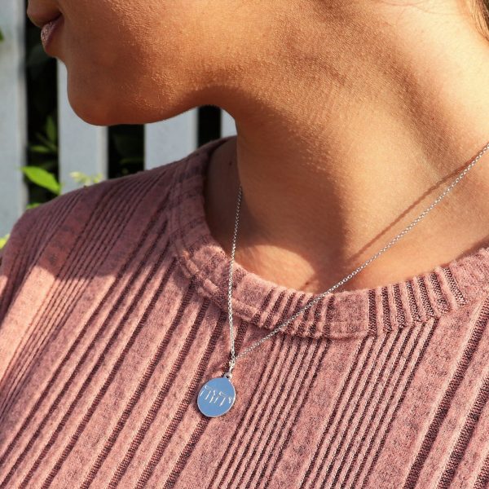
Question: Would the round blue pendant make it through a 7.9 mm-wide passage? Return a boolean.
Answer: false

